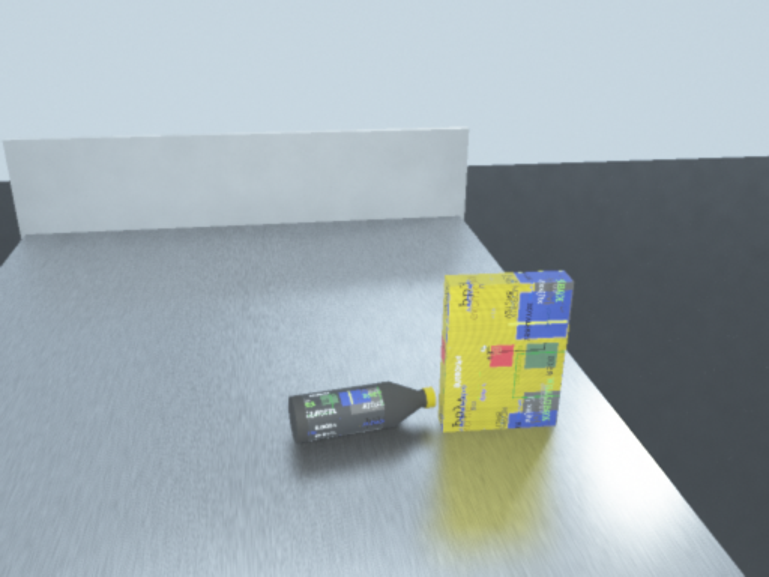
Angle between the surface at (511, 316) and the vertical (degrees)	0
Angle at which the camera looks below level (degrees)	24
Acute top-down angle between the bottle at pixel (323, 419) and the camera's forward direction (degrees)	72
